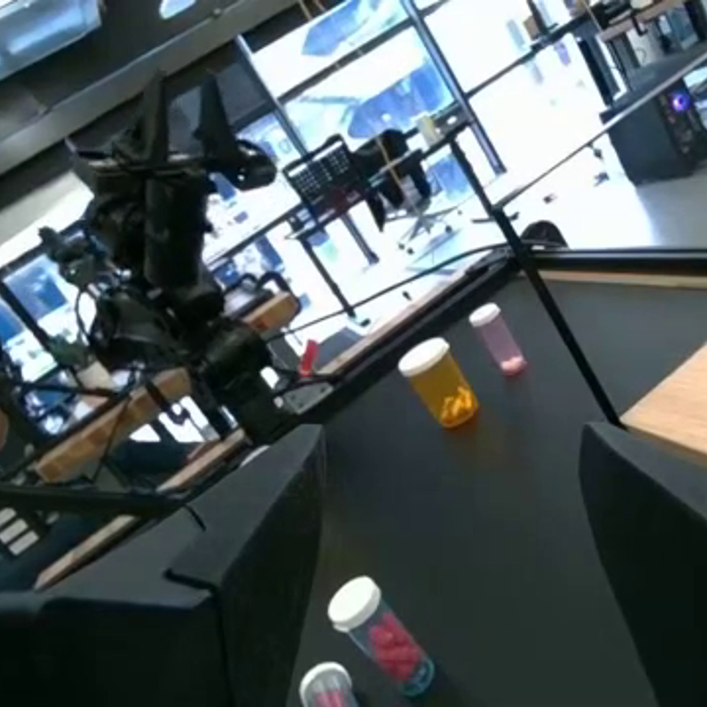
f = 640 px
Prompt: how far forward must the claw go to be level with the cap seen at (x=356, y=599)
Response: approximately 15 cm

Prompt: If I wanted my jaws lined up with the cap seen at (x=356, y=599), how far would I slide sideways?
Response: left 4 cm

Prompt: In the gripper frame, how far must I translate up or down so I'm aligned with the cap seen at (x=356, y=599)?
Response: down 16 cm

